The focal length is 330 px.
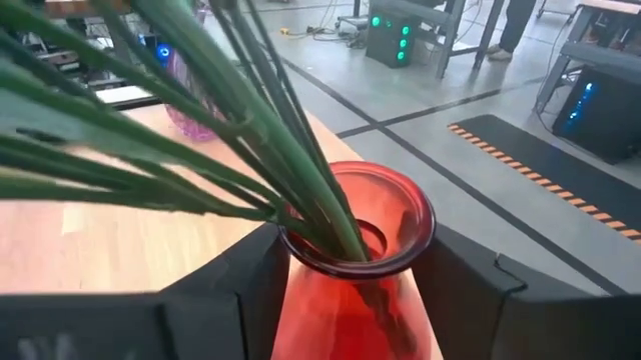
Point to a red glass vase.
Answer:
[357, 275]

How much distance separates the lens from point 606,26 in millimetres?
2494

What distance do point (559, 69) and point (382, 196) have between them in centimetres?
344.4

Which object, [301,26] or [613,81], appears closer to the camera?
[613,81]

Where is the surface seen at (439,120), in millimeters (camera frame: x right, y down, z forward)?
(962, -470, 2619)

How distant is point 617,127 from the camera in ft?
7.525

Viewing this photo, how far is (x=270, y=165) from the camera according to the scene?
0.250 feet

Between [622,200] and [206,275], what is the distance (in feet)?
8.689

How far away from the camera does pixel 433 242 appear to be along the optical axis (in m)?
0.088

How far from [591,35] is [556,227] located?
186.4 cm

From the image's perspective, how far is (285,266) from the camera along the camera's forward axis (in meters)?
0.098

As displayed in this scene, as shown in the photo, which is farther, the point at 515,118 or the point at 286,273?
the point at 515,118

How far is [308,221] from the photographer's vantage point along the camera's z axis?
0.087m

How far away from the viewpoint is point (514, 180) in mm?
2051

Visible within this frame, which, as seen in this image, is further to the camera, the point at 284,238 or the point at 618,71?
the point at 618,71

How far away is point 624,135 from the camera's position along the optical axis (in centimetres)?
226.5

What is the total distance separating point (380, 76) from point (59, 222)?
320.6cm

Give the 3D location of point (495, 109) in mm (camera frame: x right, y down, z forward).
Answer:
(1539, -607, 2839)
